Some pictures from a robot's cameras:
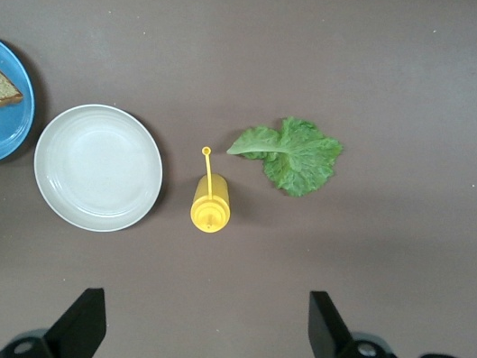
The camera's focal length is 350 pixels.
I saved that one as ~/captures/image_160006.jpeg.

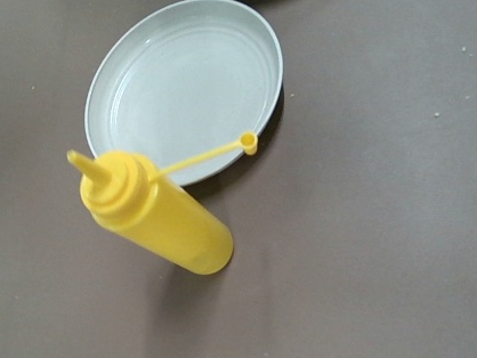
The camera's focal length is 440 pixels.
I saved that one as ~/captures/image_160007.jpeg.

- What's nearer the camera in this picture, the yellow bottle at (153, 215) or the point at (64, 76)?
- The yellow bottle at (153, 215).
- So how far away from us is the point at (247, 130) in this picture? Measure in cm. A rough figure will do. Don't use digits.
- Thirty-eight centimetres.
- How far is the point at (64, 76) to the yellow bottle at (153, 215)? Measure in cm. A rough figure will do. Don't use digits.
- Thirty-three centimetres.
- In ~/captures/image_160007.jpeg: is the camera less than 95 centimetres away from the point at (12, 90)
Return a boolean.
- True
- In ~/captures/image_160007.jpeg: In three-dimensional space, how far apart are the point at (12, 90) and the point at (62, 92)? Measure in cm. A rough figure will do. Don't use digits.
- Eight centimetres.
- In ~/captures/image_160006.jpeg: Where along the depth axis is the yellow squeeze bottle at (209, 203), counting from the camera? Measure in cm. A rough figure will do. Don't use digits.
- Forty-one centimetres.
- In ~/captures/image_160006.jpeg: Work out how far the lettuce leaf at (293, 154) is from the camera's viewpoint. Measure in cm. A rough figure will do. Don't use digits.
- Fifty-three centimetres.
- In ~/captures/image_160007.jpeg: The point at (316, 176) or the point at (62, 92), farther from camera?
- The point at (62, 92).
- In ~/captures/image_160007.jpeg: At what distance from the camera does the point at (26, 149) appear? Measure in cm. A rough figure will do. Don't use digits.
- Forty-eight centimetres.
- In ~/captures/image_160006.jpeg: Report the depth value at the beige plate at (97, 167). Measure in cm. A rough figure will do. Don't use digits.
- Fifty-five centimetres.
